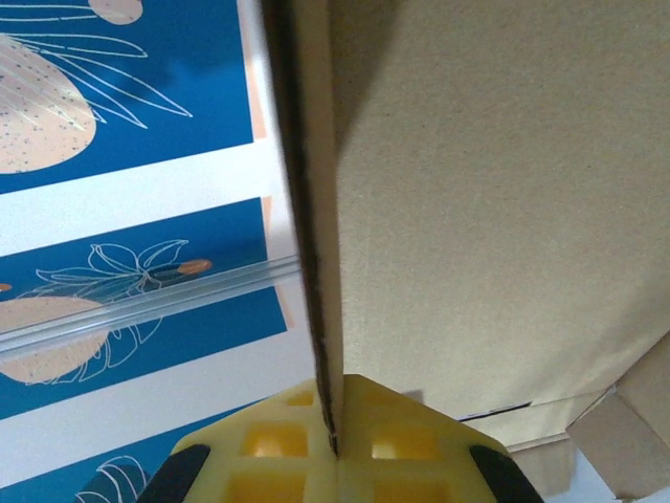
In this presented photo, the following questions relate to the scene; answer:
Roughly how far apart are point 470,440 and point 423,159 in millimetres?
53

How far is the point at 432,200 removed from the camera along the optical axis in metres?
0.096

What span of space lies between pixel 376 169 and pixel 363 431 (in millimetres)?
49

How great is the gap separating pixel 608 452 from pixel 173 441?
2.246 feet

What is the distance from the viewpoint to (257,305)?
0.825m

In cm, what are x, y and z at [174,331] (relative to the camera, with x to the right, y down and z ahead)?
(-30.5, 15.4, 78.9)

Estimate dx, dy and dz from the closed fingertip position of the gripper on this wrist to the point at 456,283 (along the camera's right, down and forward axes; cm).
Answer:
(3.6, -2.4, 3.0)

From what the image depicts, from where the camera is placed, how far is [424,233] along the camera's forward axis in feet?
0.338

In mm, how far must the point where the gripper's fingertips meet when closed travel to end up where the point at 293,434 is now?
24

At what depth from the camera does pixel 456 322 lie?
0.140 m

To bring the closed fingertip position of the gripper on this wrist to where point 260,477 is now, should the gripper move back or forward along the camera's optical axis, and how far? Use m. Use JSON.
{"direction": "back", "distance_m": 0.035}

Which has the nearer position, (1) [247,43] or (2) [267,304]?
(1) [247,43]

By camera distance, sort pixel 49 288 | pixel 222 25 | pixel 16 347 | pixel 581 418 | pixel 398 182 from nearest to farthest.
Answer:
pixel 398 182, pixel 581 418, pixel 222 25, pixel 49 288, pixel 16 347

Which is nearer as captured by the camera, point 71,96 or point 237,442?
point 237,442

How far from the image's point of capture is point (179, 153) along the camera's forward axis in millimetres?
466

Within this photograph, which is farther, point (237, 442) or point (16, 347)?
point (16, 347)

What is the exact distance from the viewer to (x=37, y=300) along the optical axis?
0.665 metres

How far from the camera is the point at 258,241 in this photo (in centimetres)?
73.4

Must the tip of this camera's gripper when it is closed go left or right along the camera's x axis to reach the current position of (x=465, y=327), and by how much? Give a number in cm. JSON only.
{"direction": "right", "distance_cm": 4.5}

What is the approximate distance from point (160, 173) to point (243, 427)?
47.4cm

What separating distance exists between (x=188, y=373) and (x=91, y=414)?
6.89 inches

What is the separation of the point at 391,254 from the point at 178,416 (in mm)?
751

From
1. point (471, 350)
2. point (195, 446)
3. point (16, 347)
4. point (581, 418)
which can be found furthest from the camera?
point (16, 347)

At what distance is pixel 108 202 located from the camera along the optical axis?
19.80 inches

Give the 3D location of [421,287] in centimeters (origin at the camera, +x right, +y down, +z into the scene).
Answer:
(2.6, 1.0, 12.0)

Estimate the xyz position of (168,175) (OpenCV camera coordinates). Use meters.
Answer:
(-0.199, -0.092, 0.494)

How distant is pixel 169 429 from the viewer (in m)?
0.722
